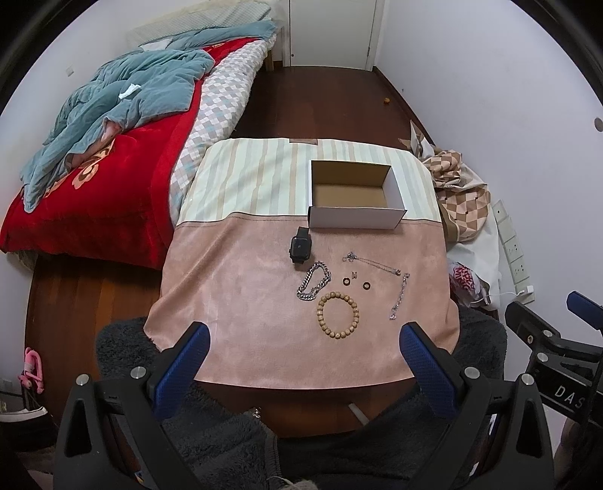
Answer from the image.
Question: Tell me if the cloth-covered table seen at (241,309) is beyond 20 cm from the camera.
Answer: Yes.

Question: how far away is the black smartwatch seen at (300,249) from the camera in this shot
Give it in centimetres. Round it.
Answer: Roughly 38 cm.

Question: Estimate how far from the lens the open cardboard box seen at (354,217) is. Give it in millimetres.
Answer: Roughly 413 mm.

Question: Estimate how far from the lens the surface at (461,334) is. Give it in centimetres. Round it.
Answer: Roughly 36 cm.

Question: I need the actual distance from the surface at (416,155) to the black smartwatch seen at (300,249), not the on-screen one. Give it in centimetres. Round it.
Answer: Roughly 88 cm.

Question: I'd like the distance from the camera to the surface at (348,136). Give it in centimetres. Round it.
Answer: Roughly 126 cm.

